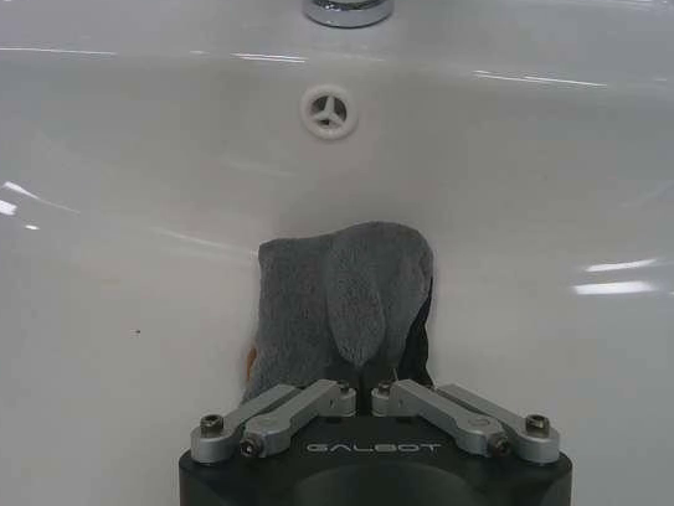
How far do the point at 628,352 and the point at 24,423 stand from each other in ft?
1.001

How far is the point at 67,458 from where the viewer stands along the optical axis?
22.3cm

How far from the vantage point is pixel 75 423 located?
23.3 cm

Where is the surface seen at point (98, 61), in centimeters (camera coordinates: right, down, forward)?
(-12.0, -9.7, 24.2)

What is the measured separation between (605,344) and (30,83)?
0.328 metres

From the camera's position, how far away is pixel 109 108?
251 millimetres

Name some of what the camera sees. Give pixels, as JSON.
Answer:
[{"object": "dark grey folded towel", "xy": [337, 300]}]

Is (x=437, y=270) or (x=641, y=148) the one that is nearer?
(x=641, y=148)

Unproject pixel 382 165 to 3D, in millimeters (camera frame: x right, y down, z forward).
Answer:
(24, -45, 252)

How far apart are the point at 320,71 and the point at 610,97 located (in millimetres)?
134

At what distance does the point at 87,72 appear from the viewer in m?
0.245

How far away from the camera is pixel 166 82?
0.244 meters

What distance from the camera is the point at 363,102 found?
23.7cm

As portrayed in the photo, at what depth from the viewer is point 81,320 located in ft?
0.878

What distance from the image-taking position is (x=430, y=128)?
240mm

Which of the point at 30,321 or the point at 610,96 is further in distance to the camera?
the point at 30,321

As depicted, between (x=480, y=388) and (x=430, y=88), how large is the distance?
15.0 cm
